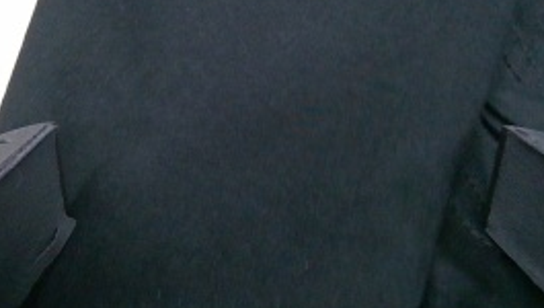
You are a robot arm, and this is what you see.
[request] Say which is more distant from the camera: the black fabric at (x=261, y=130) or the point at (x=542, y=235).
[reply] The black fabric at (x=261, y=130).
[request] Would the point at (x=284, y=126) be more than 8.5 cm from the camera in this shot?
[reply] Yes.
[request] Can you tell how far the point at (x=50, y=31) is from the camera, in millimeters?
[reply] Approximately 107 mm.
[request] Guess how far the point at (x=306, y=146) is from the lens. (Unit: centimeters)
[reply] Approximately 11 cm.
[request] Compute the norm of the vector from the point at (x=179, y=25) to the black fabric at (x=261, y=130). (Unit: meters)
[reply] Approximately 0.04 m.
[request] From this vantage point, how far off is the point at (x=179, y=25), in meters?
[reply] Approximately 0.12 m.
